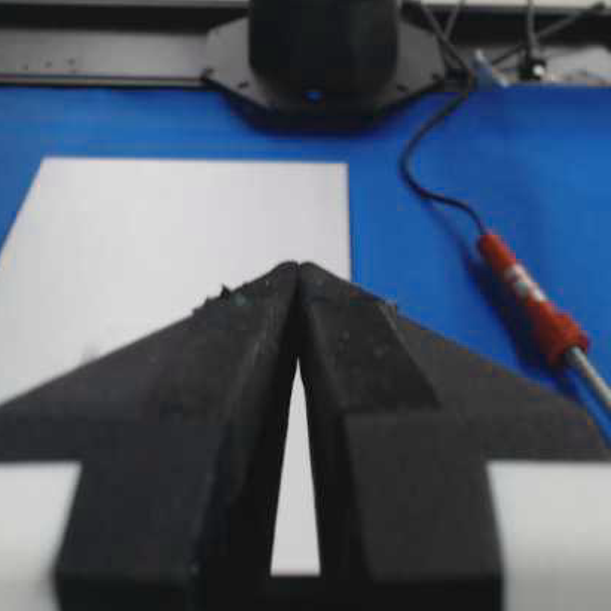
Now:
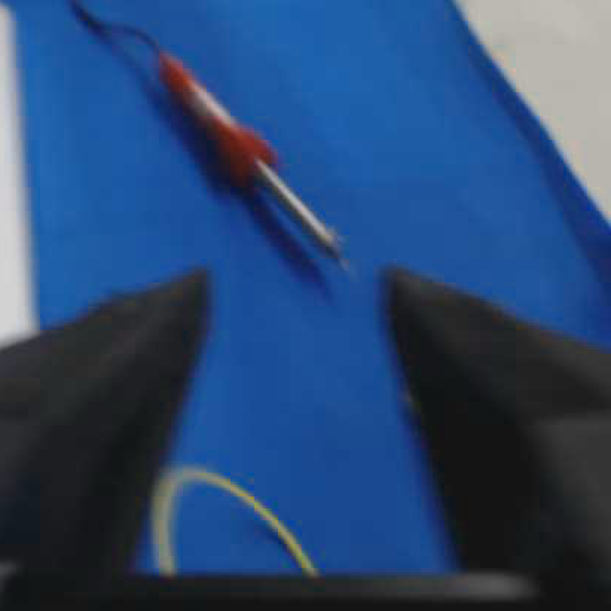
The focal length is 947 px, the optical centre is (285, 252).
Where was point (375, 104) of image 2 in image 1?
out of view
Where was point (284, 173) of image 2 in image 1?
[594, 358]
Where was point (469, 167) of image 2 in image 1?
out of view
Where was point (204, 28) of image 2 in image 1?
[522, 207]
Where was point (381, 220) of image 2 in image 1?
out of view
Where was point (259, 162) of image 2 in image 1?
[574, 345]
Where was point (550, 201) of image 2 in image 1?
out of view
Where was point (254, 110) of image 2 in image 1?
[568, 292]
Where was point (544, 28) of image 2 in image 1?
out of view
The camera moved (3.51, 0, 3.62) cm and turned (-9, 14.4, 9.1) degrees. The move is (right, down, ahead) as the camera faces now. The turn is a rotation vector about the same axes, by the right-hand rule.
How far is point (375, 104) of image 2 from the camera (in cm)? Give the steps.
In image 1: out of view, so can't triangulate
Depth ≈ 55.0 cm
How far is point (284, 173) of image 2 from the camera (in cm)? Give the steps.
In image 1: (594, 358)
Lens distortion: small
Corrected for the turn = (594, 358) rotated by (9, -14.4, -9.1) degrees = (346, 178)
Disparity in x = 346 - 284 = 62 px
Pixels from centre = 346 - 285 = 61 px
Depth = (focal length · move right - pixels from centre · move ahead) / disparity = (947 · 3.51 - 61 · 3.62) / 62 = (3323.97 - 220.82) / 62 = 3103.15 / 62 = 50.1 cm
